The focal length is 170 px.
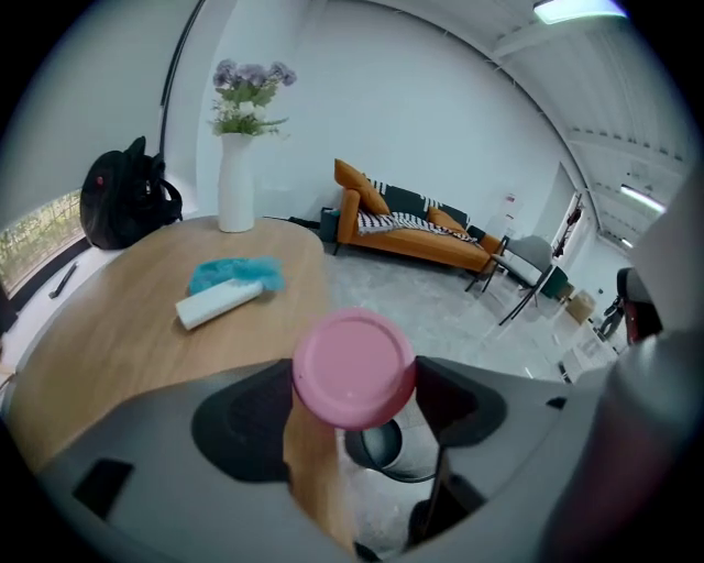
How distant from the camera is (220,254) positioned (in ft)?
0.921

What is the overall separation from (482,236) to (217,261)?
2256 mm

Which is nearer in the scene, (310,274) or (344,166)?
(310,274)

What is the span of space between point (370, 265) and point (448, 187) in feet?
4.570

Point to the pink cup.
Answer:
[353,366]

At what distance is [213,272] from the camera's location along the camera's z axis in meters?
0.204

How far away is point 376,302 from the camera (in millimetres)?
1004

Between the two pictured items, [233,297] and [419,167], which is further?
[419,167]

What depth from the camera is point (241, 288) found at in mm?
183

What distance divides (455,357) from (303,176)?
1.950 m

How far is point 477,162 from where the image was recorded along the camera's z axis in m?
1.441

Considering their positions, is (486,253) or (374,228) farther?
(486,253)

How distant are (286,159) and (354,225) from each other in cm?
103.4

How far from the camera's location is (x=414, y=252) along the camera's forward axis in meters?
1.356

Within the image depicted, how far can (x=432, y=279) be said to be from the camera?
1457 millimetres

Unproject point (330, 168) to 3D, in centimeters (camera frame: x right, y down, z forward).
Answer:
(-21.8, -112.4, 147.7)

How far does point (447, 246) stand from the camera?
1348mm

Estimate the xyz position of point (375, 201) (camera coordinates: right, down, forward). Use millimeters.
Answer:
(170, -581, 1147)
